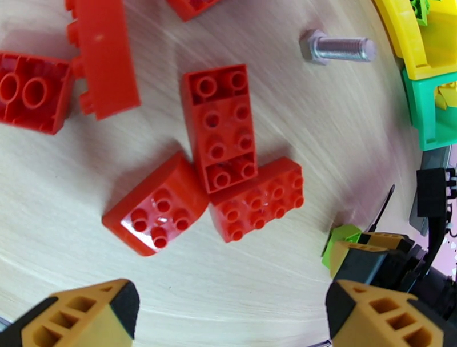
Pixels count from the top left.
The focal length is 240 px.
At a constant speed, which of the red lego @ (97, 31) or the bolt @ (319, 48) would the camera reach sooner if heading straight for it? the red lego
To push the red lego @ (97, 31) toward the bolt @ (319, 48), should I put my hand on the left or right side of the red lego @ (97, 31), as seen from the camera? left
To set a sponge in the same half of the image as the red lego @ (97, 31), should the robot put it in the left or right half? left
If the bolt @ (319, 48) and the red lego @ (97, 31) were towed in a line straight toward the camera, would the bolt @ (319, 48) be in front? no
